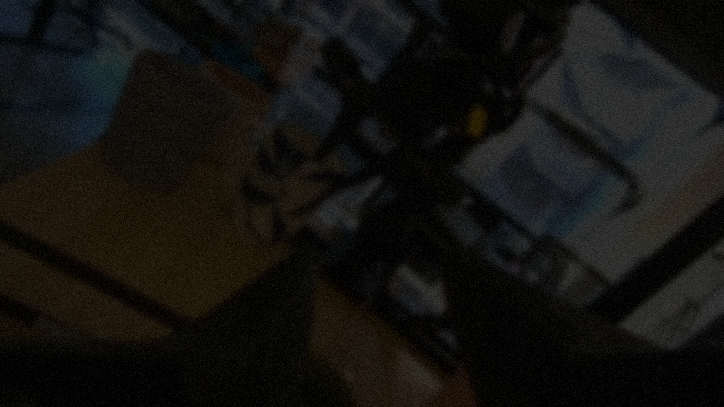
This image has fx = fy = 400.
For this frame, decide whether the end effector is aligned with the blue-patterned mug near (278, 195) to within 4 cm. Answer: No.
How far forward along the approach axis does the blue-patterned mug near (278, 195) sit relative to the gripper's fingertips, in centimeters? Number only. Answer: 24.2
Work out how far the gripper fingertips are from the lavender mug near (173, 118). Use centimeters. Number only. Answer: 26.1
